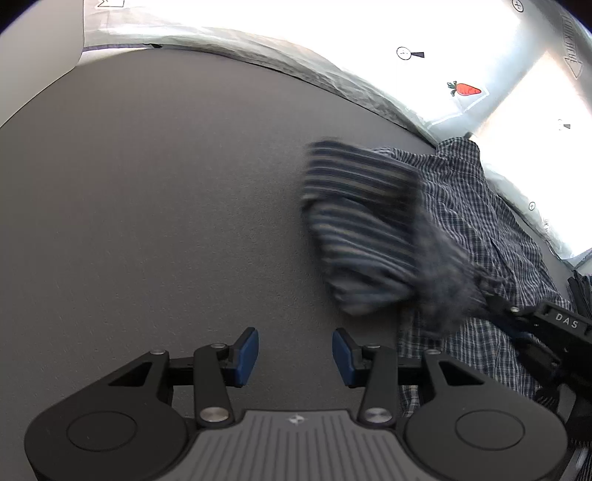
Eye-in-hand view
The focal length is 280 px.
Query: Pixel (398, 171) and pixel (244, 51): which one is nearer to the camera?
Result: pixel (398, 171)
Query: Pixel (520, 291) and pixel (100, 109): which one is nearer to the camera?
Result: pixel (100, 109)
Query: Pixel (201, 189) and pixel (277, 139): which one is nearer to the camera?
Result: pixel (201, 189)
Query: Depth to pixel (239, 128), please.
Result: 0.282 metres
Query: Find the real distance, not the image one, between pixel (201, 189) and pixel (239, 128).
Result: 0.117 metres
